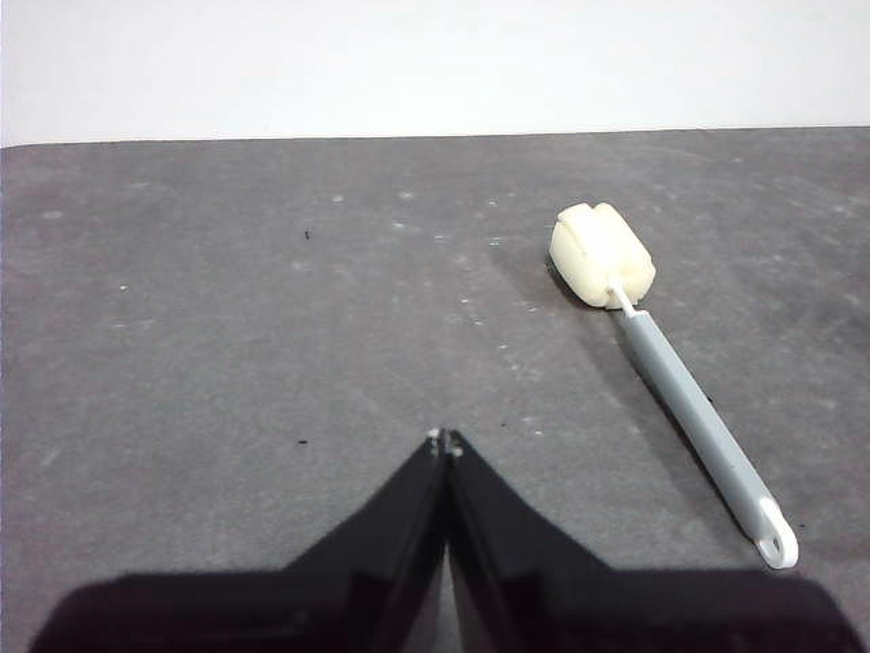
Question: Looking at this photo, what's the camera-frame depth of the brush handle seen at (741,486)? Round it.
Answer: about 26 centimetres

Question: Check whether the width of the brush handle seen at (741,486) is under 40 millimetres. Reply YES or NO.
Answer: YES

